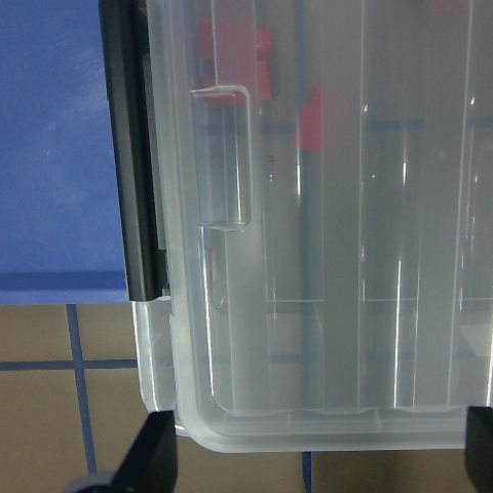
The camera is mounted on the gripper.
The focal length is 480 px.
The tray near 31,154 lies ahead of the gripper tips, along the gripper axis, by 30 centimeters.
The lateral shift required before the jaws line up with the tray near 31,154 is 25 centimeters left.
The gripper's vertical error to the tray near 31,154, expressed in its own frame, is 11 centimeters up.
